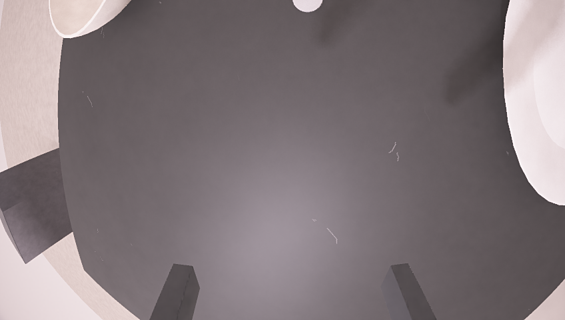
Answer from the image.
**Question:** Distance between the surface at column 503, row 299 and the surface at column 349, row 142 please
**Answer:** Around 10.4 inches.

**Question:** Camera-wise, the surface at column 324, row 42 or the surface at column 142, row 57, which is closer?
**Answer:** The surface at column 324, row 42.

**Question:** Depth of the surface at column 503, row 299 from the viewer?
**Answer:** Around 6.9 inches.

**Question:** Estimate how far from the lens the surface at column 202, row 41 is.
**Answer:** Around 7.2 inches.

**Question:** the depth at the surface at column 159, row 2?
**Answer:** Around 7.1 inches.

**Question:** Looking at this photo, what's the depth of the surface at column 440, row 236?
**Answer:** Around 7.0 inches.

